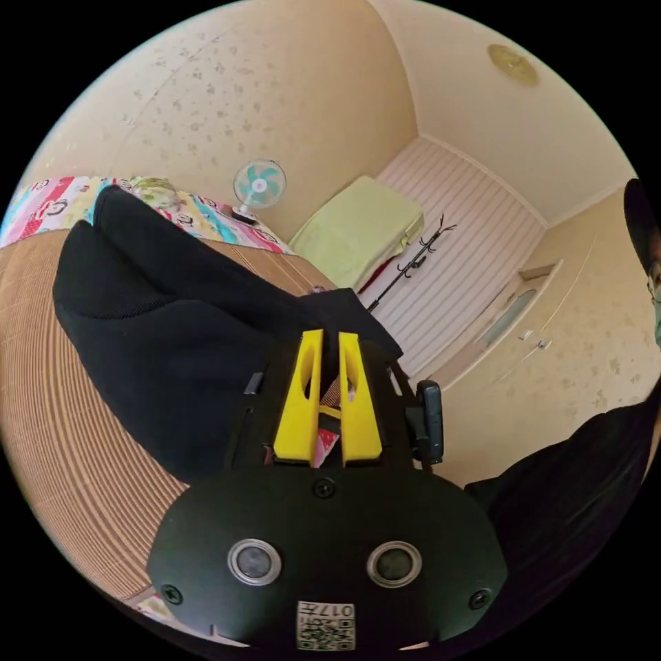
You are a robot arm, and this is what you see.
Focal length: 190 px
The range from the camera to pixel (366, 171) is 181.7 cm.
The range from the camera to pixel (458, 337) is 208.2 cm.
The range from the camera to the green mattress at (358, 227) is 184.2 cm.
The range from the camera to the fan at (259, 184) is 99.5 cm.
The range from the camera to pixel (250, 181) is 95.8 cm.
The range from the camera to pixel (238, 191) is 100.4 cm.
